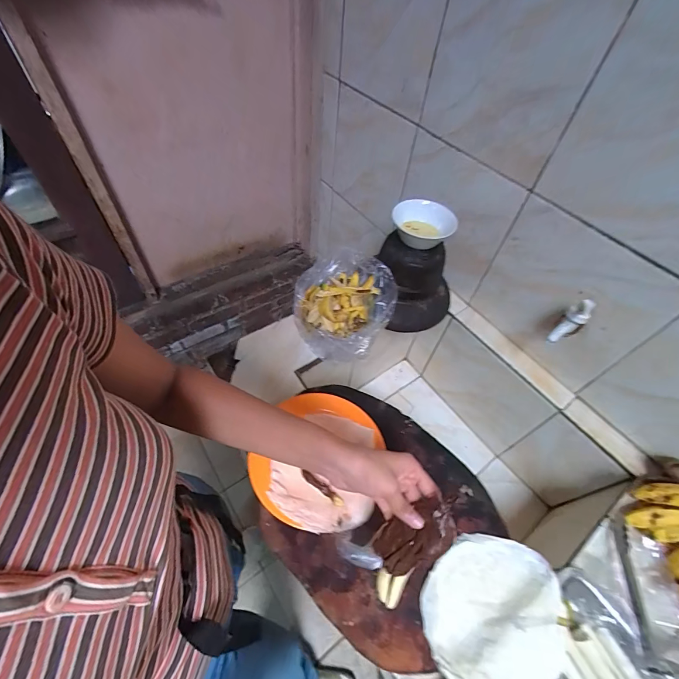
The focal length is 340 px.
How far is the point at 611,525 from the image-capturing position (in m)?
0.571

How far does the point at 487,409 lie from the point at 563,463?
0.187 meters

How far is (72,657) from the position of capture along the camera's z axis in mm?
174

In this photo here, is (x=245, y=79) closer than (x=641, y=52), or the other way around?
(x=641, y=52)

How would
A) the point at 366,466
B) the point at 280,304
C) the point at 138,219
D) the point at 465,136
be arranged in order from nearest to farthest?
the point at 366,466
the point at 465,136
the point at 138,219
the point at 280,304

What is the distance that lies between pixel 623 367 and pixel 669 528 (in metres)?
0.259

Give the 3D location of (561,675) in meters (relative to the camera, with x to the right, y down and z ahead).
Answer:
(0.289, 0.437, 0.446)

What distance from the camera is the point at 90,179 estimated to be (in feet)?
2.511

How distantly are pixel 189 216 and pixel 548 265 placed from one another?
36.23 inches

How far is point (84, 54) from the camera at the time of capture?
2.245 feet

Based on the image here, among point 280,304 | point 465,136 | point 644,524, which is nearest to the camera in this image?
point 644,524

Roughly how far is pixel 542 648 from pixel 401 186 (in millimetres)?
878

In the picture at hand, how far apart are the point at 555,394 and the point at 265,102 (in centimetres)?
111.8

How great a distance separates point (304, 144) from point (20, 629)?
1118 mm

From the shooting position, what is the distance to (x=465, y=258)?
80.2 centimetres

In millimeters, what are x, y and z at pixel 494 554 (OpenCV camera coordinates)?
(231, 320, 510)

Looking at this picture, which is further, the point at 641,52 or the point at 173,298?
the point at 173,298

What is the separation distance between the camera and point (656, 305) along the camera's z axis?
0.537 metres

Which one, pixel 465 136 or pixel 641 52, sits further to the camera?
pixel 465 136

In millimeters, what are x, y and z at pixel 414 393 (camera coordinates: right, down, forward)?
(219, 156, 997)

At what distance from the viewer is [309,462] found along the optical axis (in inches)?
14.57

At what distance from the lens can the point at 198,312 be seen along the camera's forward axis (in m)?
1.191

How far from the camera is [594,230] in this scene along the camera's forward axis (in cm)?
55.4
